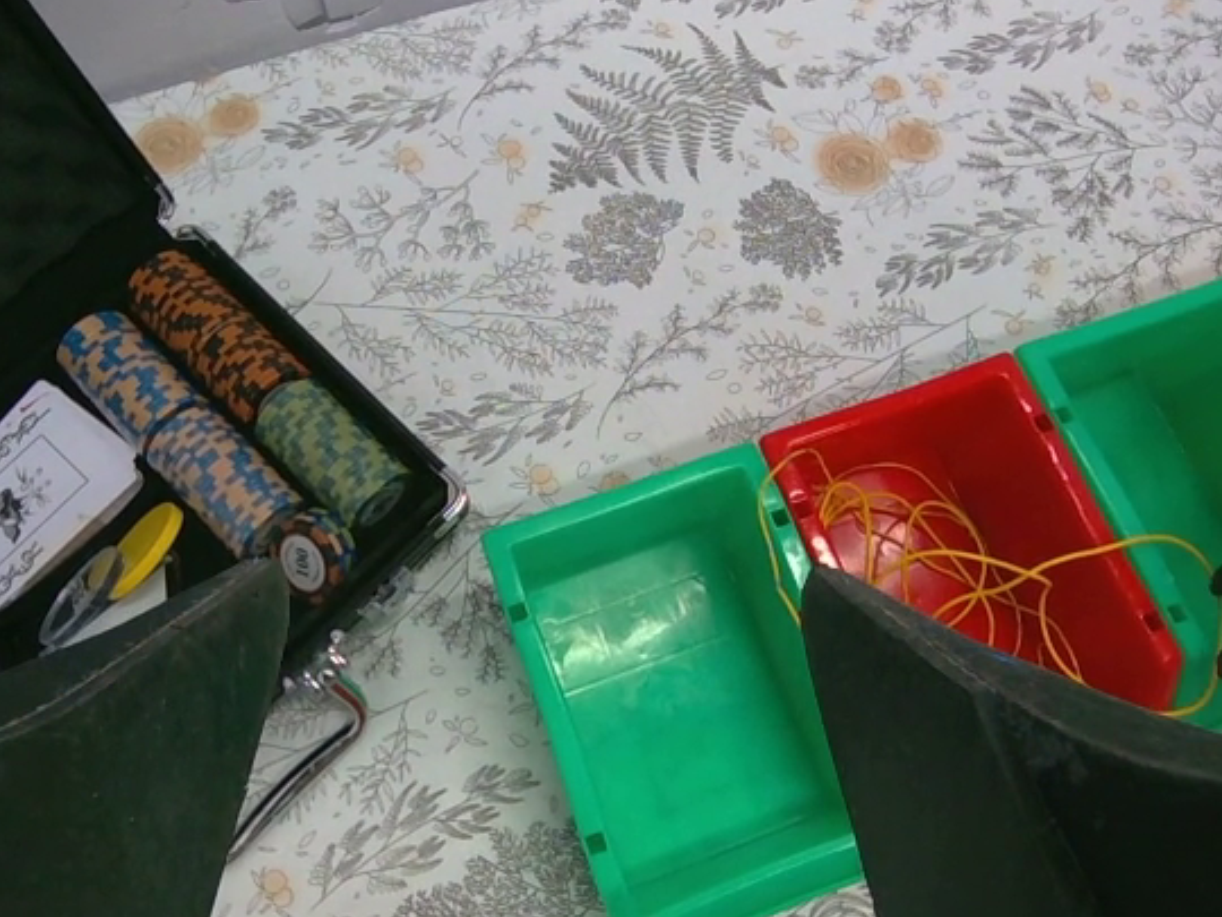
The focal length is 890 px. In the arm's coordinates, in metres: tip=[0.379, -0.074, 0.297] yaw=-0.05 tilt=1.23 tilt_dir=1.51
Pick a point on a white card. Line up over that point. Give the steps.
White card: pixel (50, 476)
Going straight down, the gripper lands at: (538, 707)
Offset right in the image ≈ -0.227 m
Offset up in the image ≈ 0.106 m
Image right, in the arm's axes = (cos(yaw), sin(yaw)) = (cos(-0.05), sin(-0.05)) = (0.999, -0.050)
Image up, in the arm's axes = (-sin(yaw), cos(yaw)) = (0.050, 0.999)
Move = offset right · image right + offset up · image up = -0.227 · (0.999, -0.050) + 0.106 · (0.050, 0.999) = (-0.221, 0.117) m
Goal = tip + move = (0.379, -0.074) + (-0.221, 0.117) = (0.158, 0.043) m
Length of the move = √((-0.221)² + 0.117²) = 0.250 m
Already lined up (within 0.02 m)? 0.250 ≥ 0.02, so no
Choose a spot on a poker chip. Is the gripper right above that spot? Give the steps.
Poker chip: pixel (311, 431)
Going straight down, the gripper lands at: (538, 707)
Offset right in the image ≈ -0.102 m
Offset up in the image ≈ 0.122 m
Image right, in the arm's axes = (cos(yaw), sin(yaw)) = (cos(-0.05), sin(-0.05)) = (0.999, -0.050)
Image up, in the arm's axes = (-sin(yaw), cos(yaw)) = (0.050, 0.999)
Move = offset right · image right + offset up · image up = -0.102 · (0.999, -0.050) + 0.122 · (0.050, 0.999) = (-0.096, 0.127) m
Goal = tip + move = (0.379, -0.074) + (-0.096, 0.127) = (0.283, 0.053) m
Length of the move = √((-0.096)² + 0.127²) = 0.159 m
Lined up (within 0.02 m)? 0.159 ≥ 0.02, so no
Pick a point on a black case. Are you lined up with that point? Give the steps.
Black case: pixel (5, 209)
Going straight down, the gripper lands at: (538, 707)
Offset right in the image ≈ -0.241 m
Offset up in the image ≈ 0.214 m
Image right, in the arm's axes = (cos(yaw), sin(yaw)) = (cos(-0.05), sin(-0.05)) = (0.999, -0.050)
Image up, in the arm's axes = (-sin(yaw), cos(yaw)) = (0.050, 0.999)
Move = offset right · image right + offset up · image up = -0.241 · (0.999, -0.050) + 0.214 · (0.050, 0.999) = (-0.230, 0.226) m
Goal = tip + move = (0.379, -0.074) + (-0.230, 0.226) = (0.149, 0.152) m
Length of the move = √((-0.230)² + 0.226²) = 0.322 m
Lined up (within 0.02 m)? 0.322 ≥ 0.02, so no
